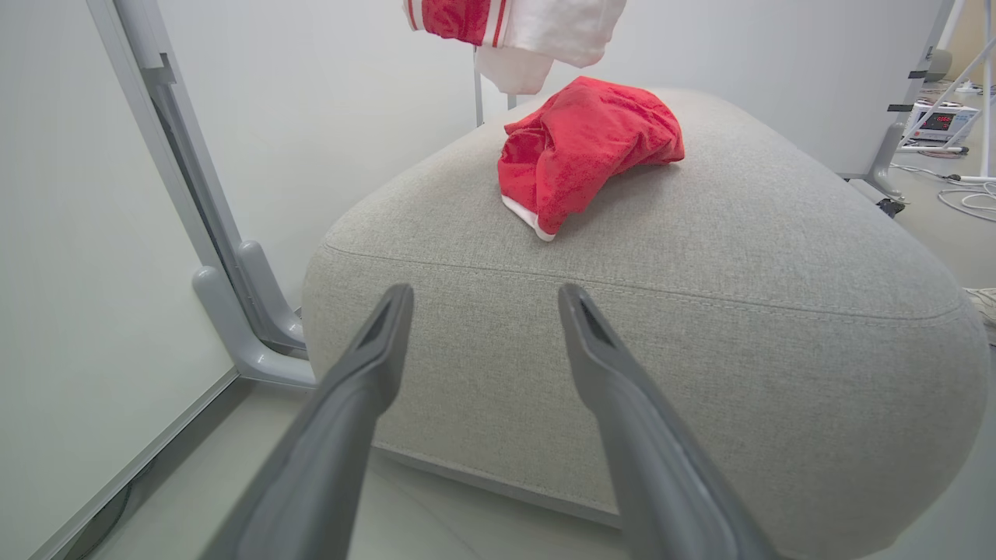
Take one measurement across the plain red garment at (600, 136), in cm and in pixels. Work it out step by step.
True size ≈ 16.2 cm
Endpoints: (502, 196), (659, 100)
Size in the image = √((659 − 502)² + (196 − 100)²) = 184 px
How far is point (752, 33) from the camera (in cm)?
105.1
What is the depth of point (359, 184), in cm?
81.0
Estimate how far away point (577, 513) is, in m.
0.370
